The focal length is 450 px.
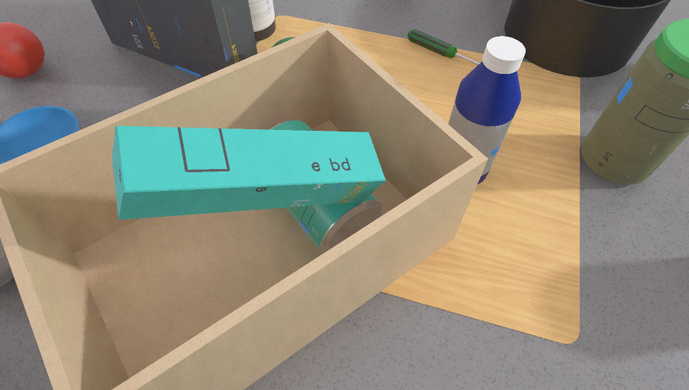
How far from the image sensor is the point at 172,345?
363 mm

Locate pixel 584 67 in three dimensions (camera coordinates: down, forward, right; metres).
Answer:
(-0.155, 0.544, 0.291)

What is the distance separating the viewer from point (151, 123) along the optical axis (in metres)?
0.36

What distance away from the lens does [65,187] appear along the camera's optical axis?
355 millimetres

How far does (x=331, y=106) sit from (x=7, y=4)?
0.51 metres

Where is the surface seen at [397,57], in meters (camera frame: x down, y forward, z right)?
(-0.176, 0.575, 0.068)

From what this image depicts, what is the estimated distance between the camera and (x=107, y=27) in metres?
0.56

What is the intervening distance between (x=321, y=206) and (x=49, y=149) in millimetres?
205

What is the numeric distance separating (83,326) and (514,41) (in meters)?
0.39

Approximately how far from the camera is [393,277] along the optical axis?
1.277ft

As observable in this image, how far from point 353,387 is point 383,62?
389mm

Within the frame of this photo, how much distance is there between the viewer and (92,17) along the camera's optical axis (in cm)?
61.7

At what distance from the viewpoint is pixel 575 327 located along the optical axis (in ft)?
1.24

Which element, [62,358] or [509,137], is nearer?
[62,358]

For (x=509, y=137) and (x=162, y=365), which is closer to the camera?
(x=162, y=365)

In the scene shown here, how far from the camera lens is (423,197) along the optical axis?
307 mm

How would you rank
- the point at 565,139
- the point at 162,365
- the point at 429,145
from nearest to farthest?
the point at 162,365, the point at 429,145, the point at 565,139

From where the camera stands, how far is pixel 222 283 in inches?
15.50

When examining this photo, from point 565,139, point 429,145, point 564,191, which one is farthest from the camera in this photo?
point 565,139

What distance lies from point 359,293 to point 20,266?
0.753ft

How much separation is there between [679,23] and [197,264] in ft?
1.50

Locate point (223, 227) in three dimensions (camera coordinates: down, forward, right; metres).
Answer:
(0.031, 0.426, -0.115)

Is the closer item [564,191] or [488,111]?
[488,111]
